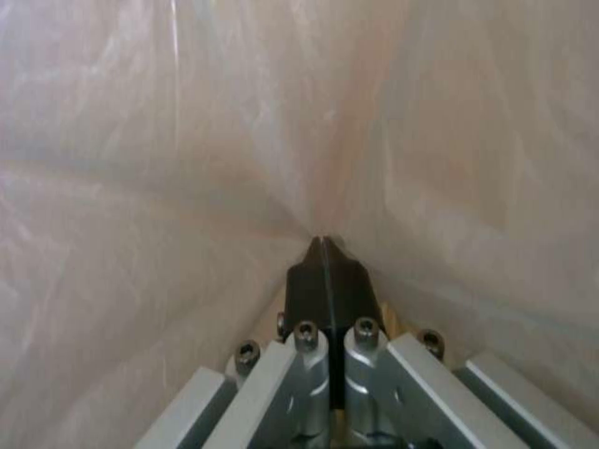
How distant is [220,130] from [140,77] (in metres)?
0.037

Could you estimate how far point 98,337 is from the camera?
0.125 metres

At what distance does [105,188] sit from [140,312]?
4.4 cm

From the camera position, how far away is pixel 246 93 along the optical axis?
0.423 feet

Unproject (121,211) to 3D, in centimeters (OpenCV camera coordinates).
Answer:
(-7.8, -0.5, 13.2)

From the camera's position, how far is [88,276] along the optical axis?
0.127 meters

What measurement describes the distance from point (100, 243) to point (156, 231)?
24 millimetres

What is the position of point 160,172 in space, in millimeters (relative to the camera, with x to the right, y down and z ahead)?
(-60, -17, 131)

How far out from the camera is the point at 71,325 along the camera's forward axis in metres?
0.125

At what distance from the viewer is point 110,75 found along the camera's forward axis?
12.7 cm

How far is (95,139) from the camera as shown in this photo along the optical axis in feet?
0.426

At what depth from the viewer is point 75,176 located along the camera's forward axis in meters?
0.133

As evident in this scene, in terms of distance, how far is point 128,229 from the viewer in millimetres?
131

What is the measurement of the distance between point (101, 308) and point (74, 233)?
0.029m

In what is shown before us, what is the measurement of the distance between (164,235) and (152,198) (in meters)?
0.014

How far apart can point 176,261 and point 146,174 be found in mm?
31

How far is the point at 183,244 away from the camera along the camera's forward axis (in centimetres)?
13.3

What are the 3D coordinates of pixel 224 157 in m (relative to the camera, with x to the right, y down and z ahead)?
(-0.033, -0.022, 0.131)
